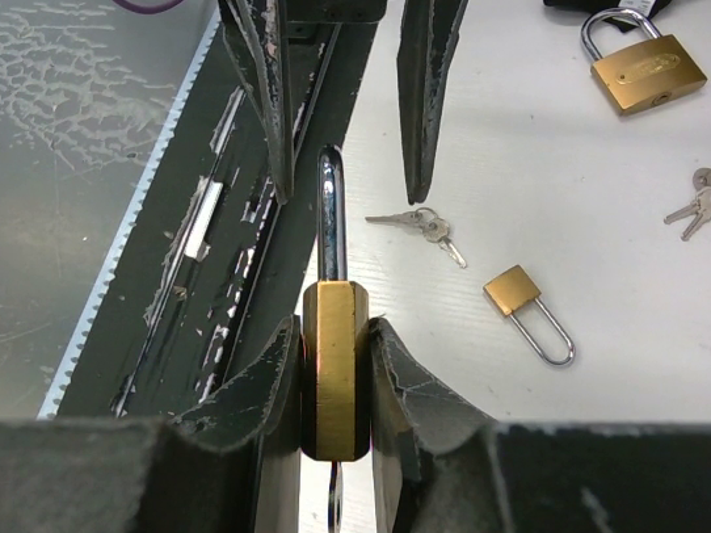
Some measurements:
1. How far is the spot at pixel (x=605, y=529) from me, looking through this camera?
31 mm
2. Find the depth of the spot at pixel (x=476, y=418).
79 mm
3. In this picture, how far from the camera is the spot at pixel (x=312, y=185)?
427 mm
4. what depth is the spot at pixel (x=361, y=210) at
405 mm
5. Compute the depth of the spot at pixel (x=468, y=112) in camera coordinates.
424 mm
